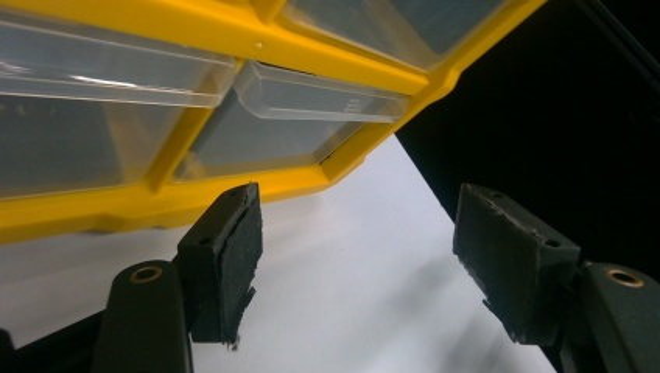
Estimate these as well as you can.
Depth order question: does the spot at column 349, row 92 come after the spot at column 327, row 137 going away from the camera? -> No.
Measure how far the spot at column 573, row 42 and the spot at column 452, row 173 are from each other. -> 0.49 metres.
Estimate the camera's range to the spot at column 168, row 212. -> 0.15 metres.
